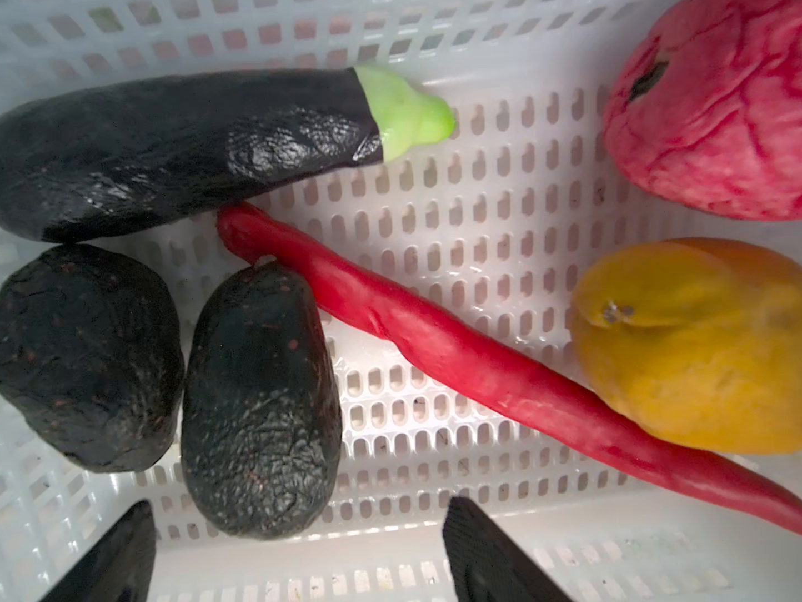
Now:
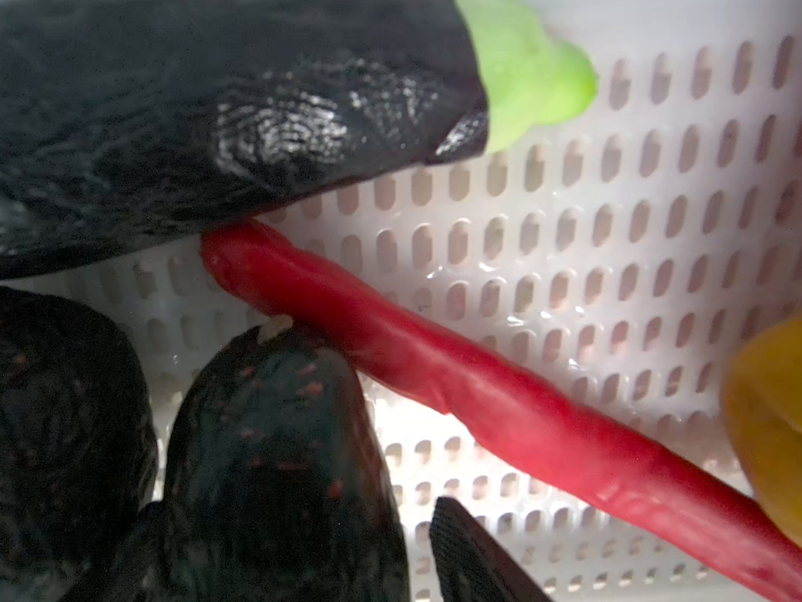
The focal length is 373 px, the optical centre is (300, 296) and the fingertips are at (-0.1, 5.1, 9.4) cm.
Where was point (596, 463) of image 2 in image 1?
[490, 373]
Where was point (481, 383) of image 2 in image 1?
[398, 307]
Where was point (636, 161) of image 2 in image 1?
[495, 166]
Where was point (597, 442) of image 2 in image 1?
[488, 356]
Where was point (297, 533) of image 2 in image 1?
[270, 365]
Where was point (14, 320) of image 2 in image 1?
[107, 261]
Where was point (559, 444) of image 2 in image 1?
[458, 356]
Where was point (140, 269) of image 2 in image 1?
[174, 247]
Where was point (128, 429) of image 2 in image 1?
[169, 335]
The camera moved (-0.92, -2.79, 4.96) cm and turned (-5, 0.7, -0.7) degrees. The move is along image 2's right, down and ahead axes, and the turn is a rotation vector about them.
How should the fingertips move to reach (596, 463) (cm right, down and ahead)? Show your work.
Same point in image 1: (490, 373)
Lens distortion: small
Corrected for the turn = (490, 373) rotated by (5, -0.7, 0.7) degrees = (481, 341)
Shift in y = 341 - 463 = -122 px
Pixels from centre = 341 - 296 = 45 px
Depth = (focal length × move down - pixels from centre × move ahead) / shift = (373 × (-2.79) - 45 × 4.96) / (-122) = (-1040.67 - 223.2) / (-122) = -1263.87 / (-122) = 10.4 cm
Right of the camera ≈ 8.3 cm
Down from the camera ≈ 4.3 cm
From the fingertips = (right, down, depth) - fingertips = (8.3, 4.3, 10.4) - (-0.1, 5.1, 9.4) = (8.4, -0.8, 1.0) cm
Is that point where the fingertips would close? no
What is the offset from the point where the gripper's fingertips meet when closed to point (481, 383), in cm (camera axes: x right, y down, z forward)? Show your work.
Same point in image 1: (398, 307)
Lens distortion: small
Corrected for the turn = (398, 307) rotated by (5, -0.7, 0.7) degrees = (393, 276)
Shift in y = 276 - 383 = -107 px
Pixels from centre = 276 - 296 = -20 px
Depth = (focal length × move down - pixels from centre × move ahead) / shift = (373 × (-2.79) - (-20) × 4.96) / (-107) = (-1040.67 - (-99.2)) / (-107) = -941.47 / (-107) = 8.8 cm
Right of the camera ≈ 4.3 cm
Down from the camera ≈ 1.9 cm
From the fingertips = (right, down, depth) - fingertips = (4.3, 1.9, 8.8) - (-0.1, 5.1, 9.4) = (4.4, -3.2, -0.6) cm
Is that point where the fingertips would close? no
